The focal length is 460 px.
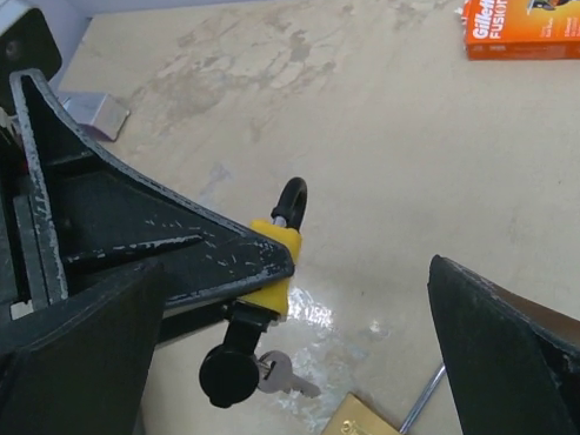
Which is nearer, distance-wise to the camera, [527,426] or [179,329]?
[527,426]

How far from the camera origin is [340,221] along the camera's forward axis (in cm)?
43.6

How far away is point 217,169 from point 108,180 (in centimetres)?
34.9

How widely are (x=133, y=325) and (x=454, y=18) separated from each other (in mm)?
465

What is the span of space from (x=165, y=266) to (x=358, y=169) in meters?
0.311

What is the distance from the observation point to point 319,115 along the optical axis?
490 millimetres

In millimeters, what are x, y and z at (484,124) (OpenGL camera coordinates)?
(176, 85, -414)

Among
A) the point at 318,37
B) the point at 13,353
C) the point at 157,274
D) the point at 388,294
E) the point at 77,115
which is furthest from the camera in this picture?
the point at 77,115

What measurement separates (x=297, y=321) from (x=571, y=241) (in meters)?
0.234

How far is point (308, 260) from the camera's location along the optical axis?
1.427ft

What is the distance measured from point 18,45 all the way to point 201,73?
40.5 centimetres

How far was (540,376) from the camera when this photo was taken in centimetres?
8.1

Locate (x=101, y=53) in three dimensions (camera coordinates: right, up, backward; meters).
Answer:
(-0.282, 0.246, -0.691)

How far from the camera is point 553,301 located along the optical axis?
1.122ft

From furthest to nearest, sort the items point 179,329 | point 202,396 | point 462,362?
point 202,396
point 179,329
point 462,362

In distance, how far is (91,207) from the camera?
0.167 metres

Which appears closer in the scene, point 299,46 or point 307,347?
point 307,347

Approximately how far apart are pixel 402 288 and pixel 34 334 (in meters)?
0.339

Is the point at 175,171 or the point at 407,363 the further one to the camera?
the point at 175,171

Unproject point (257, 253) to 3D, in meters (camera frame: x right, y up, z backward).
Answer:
(-0.012, -0.013, -0.174)

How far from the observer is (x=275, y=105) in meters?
0.519

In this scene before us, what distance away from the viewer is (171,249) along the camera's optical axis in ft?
0.547

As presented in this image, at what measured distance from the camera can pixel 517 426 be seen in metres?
0.090
